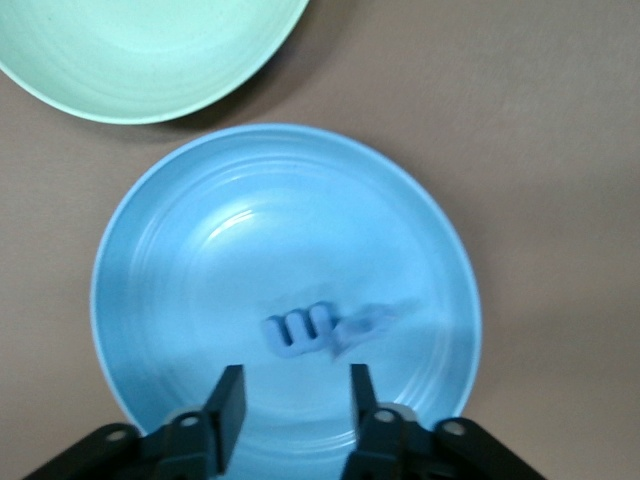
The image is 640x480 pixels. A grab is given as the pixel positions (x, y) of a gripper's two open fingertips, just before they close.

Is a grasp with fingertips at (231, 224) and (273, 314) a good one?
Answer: No

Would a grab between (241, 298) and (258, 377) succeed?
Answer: No

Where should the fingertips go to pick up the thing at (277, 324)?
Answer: [[288, 297], [321, 360]]

